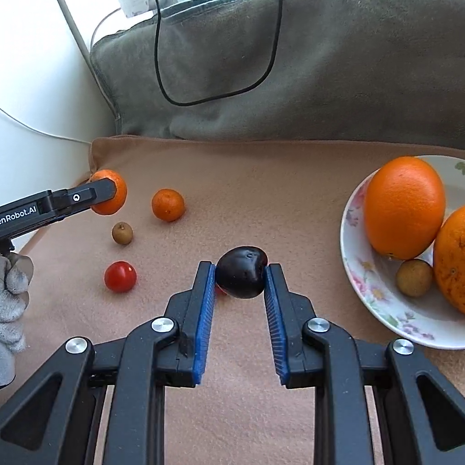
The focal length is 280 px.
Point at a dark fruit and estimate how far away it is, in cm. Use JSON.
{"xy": [240, 269], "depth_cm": 11.5}
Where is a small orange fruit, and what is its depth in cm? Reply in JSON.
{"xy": [406, 194], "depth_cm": 16.0}
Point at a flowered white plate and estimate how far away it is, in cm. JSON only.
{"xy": [426, 321], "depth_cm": 13.8}
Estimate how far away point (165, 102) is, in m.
0.392
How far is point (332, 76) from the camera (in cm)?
23.3
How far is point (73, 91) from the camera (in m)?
0.398
